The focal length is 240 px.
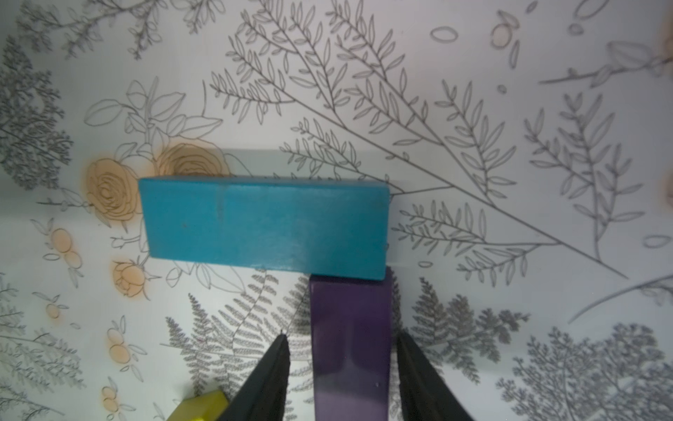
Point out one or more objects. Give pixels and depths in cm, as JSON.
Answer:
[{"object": "teal block", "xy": [262, 226], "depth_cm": 8.0}, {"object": "purple block", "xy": [351, 321], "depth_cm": 8.1}]

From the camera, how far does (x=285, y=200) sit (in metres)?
0.077

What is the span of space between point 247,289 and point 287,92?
3.03 inches

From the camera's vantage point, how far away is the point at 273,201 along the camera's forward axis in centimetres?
7.8

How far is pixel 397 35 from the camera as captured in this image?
0.075 meters

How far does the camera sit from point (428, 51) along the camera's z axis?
0.244 feet

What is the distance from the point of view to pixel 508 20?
70mm

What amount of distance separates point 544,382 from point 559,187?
70 millimetres

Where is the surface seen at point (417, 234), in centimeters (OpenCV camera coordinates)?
(2.9, 0.8, 8.7)

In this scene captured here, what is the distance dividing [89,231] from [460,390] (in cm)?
17.9

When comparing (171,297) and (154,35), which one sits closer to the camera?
(154,35)

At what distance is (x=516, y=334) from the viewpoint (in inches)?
3.48

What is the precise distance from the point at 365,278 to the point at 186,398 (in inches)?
4.81

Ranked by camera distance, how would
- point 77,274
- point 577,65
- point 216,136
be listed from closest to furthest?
point 577,65, point 216,136, point 77,274

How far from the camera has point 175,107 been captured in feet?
0.301

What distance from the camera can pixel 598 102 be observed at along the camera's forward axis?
0.230 ft

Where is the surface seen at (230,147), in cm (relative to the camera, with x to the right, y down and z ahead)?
(-4.2, -2.3, 9.2)
